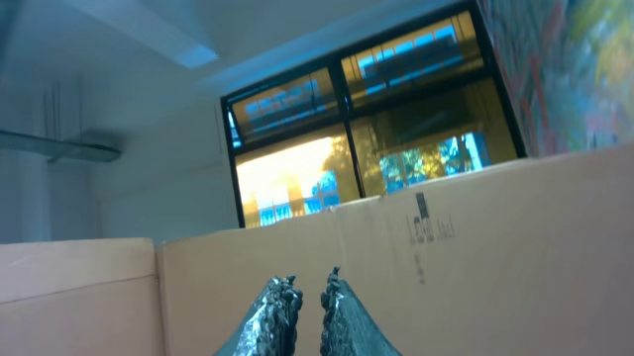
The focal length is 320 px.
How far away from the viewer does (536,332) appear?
707 millimetres

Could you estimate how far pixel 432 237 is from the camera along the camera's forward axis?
0.816 m

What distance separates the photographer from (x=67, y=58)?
3.120 meters

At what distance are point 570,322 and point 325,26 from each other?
2.595 m

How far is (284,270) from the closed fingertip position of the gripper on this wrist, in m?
0.914

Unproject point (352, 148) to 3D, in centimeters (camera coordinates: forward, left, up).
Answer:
(298.3, -35.3, 25.6)

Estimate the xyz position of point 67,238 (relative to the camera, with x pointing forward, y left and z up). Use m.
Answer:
(3.687, 2.853, -0.725)

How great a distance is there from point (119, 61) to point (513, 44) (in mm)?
3510

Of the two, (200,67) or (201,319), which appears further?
(200,67)

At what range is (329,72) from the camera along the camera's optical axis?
3.093m

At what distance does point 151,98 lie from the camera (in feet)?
11.061

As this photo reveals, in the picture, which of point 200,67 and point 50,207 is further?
point 50,207

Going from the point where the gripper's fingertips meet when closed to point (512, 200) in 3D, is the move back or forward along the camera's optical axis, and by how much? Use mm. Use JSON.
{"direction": "forward", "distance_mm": 657}

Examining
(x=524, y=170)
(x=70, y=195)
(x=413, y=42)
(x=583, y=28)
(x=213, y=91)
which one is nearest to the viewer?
(x=524, y=170)

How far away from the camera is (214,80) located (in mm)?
3188

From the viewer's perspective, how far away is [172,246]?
46.13 inches

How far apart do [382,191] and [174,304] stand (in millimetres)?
2069

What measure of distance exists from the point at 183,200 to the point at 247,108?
1.227 m

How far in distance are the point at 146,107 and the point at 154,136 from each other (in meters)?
0.410

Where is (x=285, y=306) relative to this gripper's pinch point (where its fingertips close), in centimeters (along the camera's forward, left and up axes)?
(-1.9, 0.6, 0.4)

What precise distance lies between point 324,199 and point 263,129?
0.987 m

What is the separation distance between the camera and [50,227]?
3.551 metres

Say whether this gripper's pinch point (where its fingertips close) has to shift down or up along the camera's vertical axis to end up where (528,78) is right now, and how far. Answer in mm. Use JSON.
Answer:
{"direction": "up", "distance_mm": 597}

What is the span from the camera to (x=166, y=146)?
11.950 ft

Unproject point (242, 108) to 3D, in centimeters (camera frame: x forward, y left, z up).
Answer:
(343.0, 76.7, 72.8)

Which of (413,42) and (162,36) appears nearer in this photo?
(162,36)

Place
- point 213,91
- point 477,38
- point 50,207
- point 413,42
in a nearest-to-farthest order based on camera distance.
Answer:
point 477,38
point 413,42
point 213,91
point 50,207
